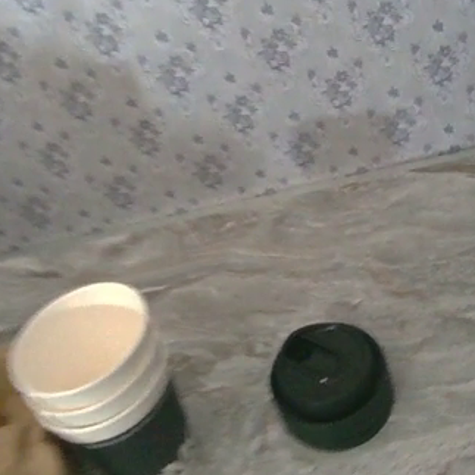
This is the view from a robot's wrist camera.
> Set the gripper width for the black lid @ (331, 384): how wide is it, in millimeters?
Approx. 83 mm.
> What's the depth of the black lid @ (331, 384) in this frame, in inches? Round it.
Approx. 16 in.
